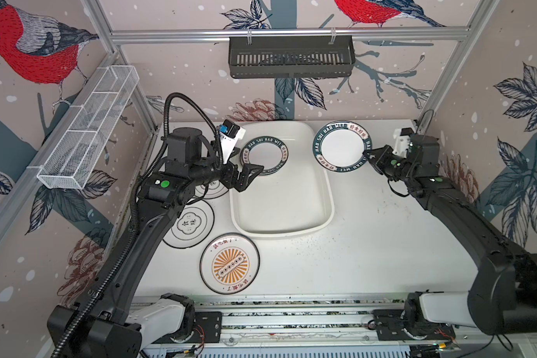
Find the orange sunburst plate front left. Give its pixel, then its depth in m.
(229, 263), 0.852 m
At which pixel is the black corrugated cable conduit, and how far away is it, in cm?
(124, 240), 44.8 cm
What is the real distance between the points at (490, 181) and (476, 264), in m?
0.521
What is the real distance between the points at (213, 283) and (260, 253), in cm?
16.0
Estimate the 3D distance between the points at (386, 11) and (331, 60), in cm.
22.8
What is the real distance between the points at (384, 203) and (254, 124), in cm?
55.7
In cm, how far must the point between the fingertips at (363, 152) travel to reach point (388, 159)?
11.1
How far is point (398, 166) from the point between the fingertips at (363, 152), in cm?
14.4
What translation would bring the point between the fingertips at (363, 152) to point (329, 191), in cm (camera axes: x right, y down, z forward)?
-9.4, 12.7, 5.6
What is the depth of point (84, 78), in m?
0.859
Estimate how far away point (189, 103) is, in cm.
59.5
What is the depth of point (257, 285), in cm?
82.2
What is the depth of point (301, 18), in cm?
94.4
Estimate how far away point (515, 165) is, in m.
0.772
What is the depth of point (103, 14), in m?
0.889
